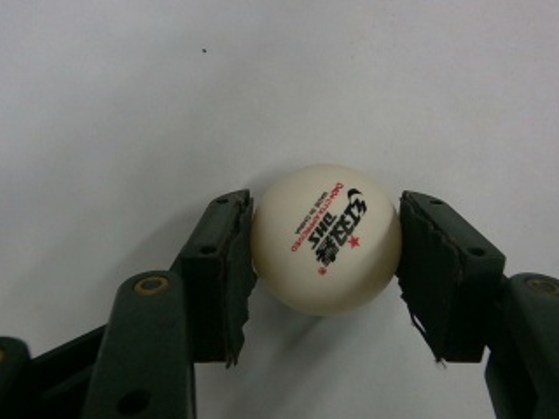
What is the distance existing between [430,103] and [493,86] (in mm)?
24

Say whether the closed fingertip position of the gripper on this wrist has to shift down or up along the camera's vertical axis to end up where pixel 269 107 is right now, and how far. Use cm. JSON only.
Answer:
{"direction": "up", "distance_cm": 4.0}

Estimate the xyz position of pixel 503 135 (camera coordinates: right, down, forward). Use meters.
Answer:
(0.077, -0.025, 0.127)

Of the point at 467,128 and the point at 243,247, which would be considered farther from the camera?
the point at 467,128

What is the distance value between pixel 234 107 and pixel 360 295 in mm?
75

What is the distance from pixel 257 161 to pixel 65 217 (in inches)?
2.44

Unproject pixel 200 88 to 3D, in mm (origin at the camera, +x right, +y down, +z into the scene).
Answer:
(-26, -39, 122)

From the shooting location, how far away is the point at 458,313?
0.07 meters

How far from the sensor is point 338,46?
0.13 metres

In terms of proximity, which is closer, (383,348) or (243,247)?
(243,247)

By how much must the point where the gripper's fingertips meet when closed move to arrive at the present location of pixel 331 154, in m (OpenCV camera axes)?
(0.004, -0.024, 0.011)

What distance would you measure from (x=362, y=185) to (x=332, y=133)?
0.05 meters

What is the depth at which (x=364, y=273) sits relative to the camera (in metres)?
0.08

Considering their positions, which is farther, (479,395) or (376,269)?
(479,395)

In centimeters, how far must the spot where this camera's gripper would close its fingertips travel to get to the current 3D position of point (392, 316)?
3.8

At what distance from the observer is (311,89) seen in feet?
0.41

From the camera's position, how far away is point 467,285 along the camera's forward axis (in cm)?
6.6

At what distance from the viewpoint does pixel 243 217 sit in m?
0.09

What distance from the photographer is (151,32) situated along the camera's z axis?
4.83 inches

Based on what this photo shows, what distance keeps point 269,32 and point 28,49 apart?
0.251 feet

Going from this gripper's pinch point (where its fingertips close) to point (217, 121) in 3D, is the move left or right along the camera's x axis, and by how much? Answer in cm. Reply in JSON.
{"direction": "left", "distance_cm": 3.3}

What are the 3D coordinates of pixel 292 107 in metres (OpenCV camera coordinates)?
(0.004, -0.033, 0.124)

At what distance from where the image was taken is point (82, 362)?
0.06 m

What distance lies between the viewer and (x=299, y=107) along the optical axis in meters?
0.12

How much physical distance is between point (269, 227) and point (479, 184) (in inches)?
3.30
